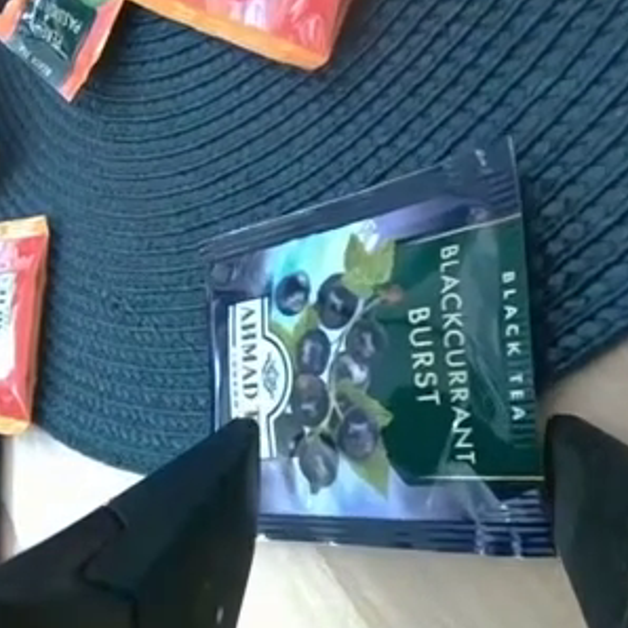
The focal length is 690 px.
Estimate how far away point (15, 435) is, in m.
0.204
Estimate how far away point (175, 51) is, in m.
0.166
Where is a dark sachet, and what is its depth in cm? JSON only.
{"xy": [371, 342], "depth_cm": 12.3}
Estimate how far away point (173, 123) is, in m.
0.166
